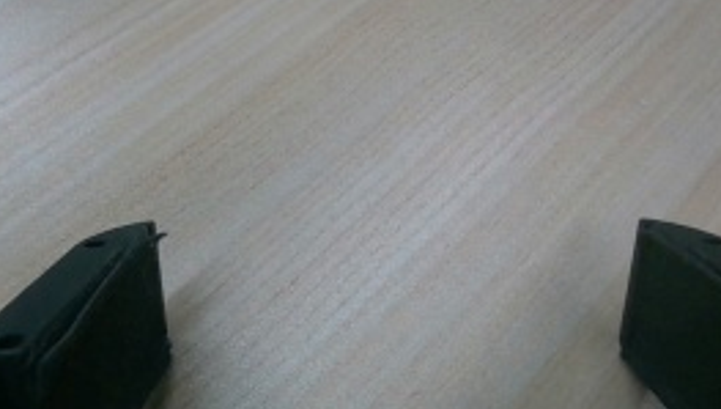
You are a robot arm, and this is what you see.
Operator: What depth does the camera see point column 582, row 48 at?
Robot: about 13.9 centimetres
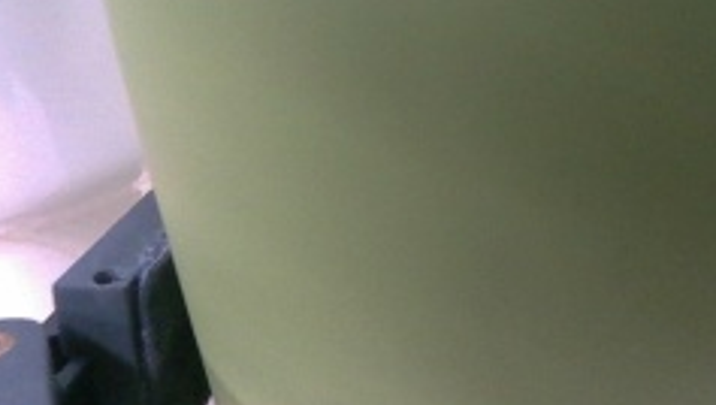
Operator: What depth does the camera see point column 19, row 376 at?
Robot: about 6.5 centimetres
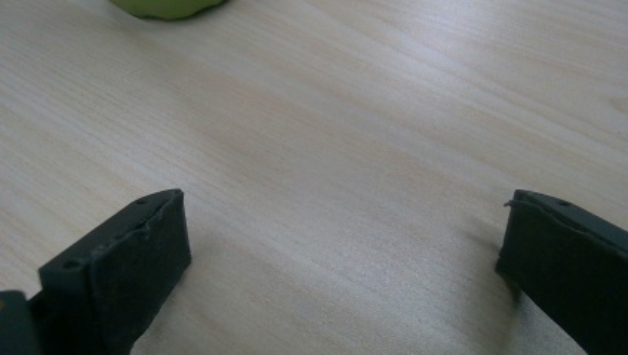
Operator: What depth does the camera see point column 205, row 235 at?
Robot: about 10.2 centimetres
